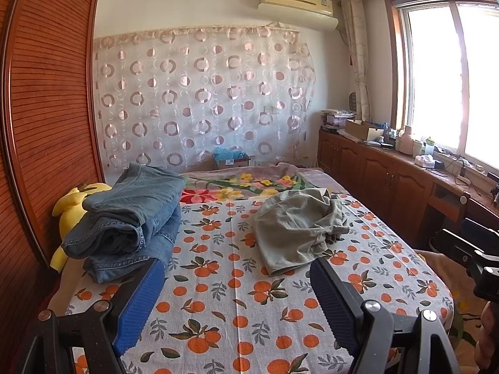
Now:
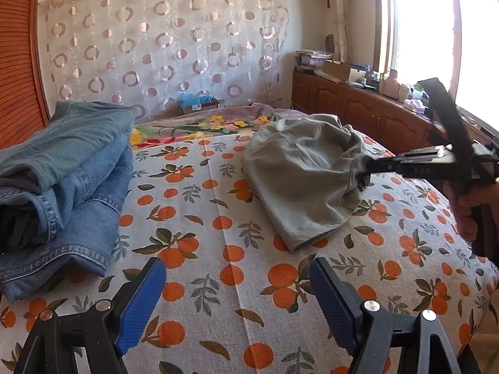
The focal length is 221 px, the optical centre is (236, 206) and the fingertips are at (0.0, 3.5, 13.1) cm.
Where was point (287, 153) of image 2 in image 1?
[279, 218]
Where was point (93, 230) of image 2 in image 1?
[160, 251]
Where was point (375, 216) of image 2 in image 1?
[335, 260]
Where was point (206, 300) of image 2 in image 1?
[218, 293]
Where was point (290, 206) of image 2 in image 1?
[275, 250]
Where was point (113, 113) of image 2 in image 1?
[172, 181]
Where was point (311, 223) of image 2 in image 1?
[285, 261]
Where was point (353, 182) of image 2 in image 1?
[321, 238]
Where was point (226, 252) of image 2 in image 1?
[233, 272]
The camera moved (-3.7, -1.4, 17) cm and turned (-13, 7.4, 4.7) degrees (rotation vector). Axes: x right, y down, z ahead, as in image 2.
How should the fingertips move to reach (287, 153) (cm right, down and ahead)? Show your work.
In image 1: (279, 218)
Lens distortion: small
With the camera's turn undone = (279, 218) rotated by (13, -7.4, -4.7) degrees = (249, 165)
Disparity in x = 249 - 287 = -38 px
Pixels from centre = 249 - 236 = 13 px
Depth = (focal length × move right - pixels from centre × move ahead) / disparity = (221 × (-3.7) - 13 × 17) / (-38) = (-817.7 - 221) / (-38) = -1038.7 / (-38) = 27.3 cm
Right of the camera ≈ 6.6 cm
Down from the camera ≈ -6.8 cm
Offset = (right, down, depth) - fingertips = (6.6, -6.8, 27.3) - (0.0, 3.5, 13.1) = (6.6, -10.3, 14.2) cm
Between the fingers? no
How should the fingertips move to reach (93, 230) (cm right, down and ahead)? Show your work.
In image 1: (160, 251)
Lens distortion: too large to triangulate
Depth by eye ≈ 17.3 cm
Right of the camera ≈ -13.3 cm
Down from the camera ≈ 2.3 cm
Offset = (right, down, depth) - fingertips = (-13.3, 2.3, 17.3) - (0.0, 3.5, 13.1) = (-13.3, -1.2, 4.2) cm
Between the fingers? no
